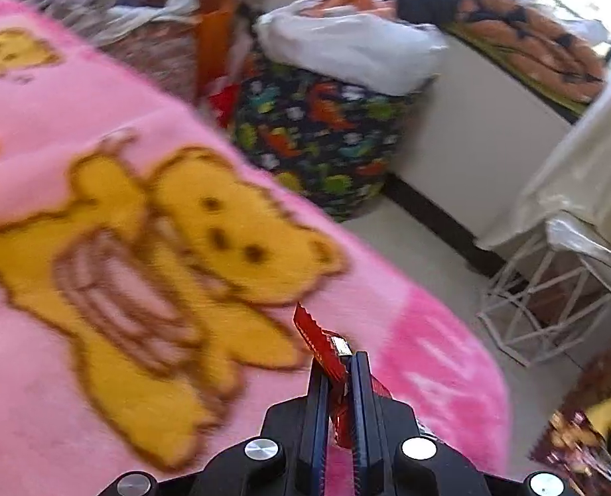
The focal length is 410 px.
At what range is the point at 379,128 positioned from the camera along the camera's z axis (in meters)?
1.033

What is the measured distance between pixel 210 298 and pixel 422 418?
0.145 metres

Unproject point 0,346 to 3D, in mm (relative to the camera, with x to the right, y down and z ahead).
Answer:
(-139, 41, 143)

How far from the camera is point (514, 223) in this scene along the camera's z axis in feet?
3.722

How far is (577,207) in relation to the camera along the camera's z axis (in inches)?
41.12

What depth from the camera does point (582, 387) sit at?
1.052 meters

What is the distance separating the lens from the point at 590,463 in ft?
0.370

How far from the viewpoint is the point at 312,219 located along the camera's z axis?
0.319 meters

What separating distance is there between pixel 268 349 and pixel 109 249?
10.7cm

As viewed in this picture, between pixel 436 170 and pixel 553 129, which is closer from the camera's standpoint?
pixel 553 129

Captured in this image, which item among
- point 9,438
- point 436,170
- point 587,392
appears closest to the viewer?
point 9,438

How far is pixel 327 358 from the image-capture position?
0.113m

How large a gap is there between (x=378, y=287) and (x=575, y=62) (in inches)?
49.28

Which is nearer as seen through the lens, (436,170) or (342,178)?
(342,178)

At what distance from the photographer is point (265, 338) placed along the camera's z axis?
0.224 meters

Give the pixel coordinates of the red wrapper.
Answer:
(316, 334)

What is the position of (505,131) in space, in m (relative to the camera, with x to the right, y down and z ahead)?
(0.650, -0.394, 1.193)

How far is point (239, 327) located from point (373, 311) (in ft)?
0.313
